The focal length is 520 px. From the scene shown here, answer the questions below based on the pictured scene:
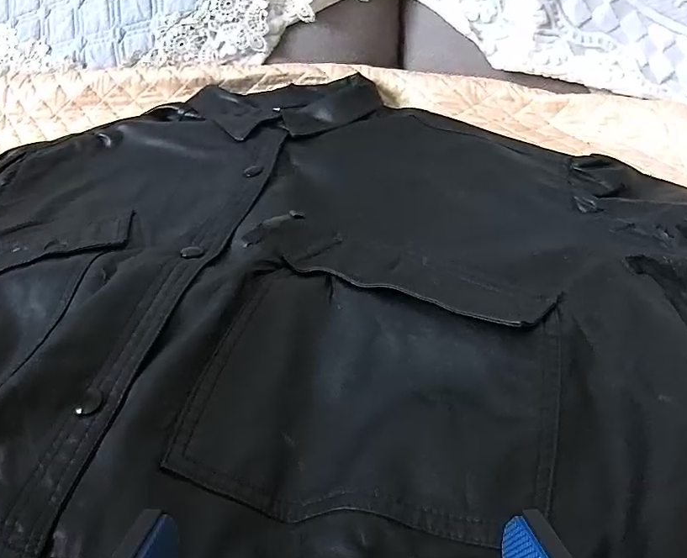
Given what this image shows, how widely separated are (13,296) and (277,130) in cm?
28.2

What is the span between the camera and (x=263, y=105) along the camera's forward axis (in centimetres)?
52.2

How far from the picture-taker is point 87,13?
0.559 metres

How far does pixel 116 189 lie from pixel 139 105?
0.214 metres

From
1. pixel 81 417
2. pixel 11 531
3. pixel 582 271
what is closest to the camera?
pixel 11 531

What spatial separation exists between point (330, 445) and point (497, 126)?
1.393 feet

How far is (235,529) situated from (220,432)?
0.041 meters

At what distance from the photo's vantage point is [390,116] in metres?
0.513

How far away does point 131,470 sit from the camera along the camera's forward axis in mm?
179

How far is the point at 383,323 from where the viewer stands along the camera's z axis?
0.827 ft

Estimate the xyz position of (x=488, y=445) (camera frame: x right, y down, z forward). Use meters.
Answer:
(0.058, 0.064, 0.194)

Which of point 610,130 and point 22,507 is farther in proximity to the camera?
point 610,130

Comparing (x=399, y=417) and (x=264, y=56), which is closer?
(x=399, y=417)

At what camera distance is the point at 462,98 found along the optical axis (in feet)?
1.766

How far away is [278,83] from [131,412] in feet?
1.511

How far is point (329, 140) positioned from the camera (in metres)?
0.476

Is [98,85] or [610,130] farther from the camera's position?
[98,85]

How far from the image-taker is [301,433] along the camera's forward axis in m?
0.203

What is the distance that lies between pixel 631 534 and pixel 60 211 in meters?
0.448

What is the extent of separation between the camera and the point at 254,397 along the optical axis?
0.214 metres

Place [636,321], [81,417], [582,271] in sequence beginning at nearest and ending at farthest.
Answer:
[81,417]
[636,321]
[582,271]

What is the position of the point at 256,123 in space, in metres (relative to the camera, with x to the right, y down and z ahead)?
(-0.081, -0.152, 0.489)

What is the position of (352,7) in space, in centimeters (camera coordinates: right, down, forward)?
(1.1, -31.3, 54.2)
